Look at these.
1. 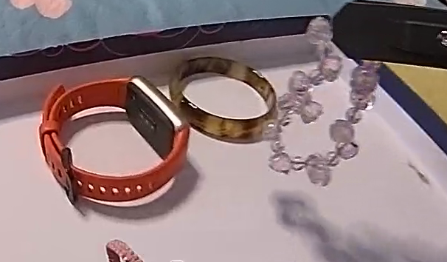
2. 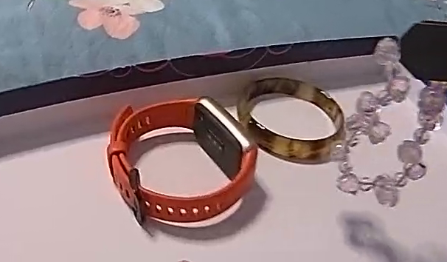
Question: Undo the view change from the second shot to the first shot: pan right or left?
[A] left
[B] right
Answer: [A]

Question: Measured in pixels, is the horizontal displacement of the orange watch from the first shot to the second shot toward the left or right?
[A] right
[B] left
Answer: [A]

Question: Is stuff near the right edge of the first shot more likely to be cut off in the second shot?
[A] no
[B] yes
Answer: [B]

